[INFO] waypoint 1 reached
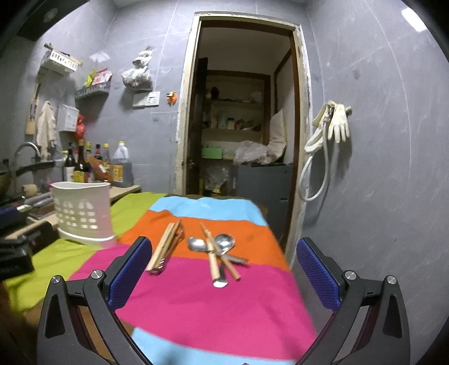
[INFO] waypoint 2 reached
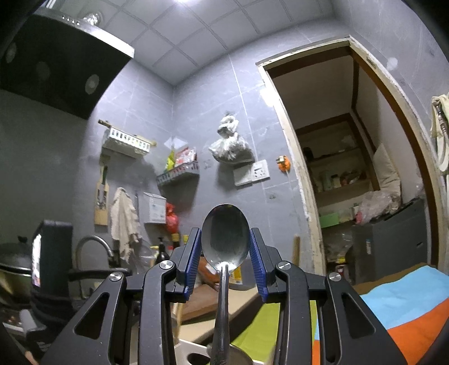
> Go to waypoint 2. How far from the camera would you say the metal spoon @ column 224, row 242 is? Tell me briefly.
The camera is 11.7 cm from the metal spoon @ column 224, row 242.
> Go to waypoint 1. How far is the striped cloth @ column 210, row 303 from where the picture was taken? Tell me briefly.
18.4 cm from the camera.
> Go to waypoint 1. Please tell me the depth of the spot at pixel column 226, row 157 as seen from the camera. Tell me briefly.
Looks like 212.0 cm.
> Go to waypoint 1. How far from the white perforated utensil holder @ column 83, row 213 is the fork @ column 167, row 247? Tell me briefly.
It's about 18.7 cm.
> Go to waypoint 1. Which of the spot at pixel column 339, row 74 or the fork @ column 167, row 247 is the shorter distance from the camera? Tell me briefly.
The fork @ column 167, row 247, by the look of it.
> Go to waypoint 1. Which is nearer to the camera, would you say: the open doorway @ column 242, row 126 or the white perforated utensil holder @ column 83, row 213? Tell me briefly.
Should be the white perforated utensil holder.
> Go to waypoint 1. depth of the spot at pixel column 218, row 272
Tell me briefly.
Maybe 24.5 cm.
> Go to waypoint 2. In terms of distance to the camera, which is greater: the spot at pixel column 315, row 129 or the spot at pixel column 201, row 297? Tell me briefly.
Looks like the spot at pixel column 315, row 129.
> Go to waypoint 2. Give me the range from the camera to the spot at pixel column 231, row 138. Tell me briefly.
Depth: 80.1 cm.
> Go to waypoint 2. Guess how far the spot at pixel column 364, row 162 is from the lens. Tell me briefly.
Roughly 143.4 cm.
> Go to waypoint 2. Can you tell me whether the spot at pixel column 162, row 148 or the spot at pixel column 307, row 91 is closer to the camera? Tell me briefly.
The spot at pixel column 162, row 148 sits closer.
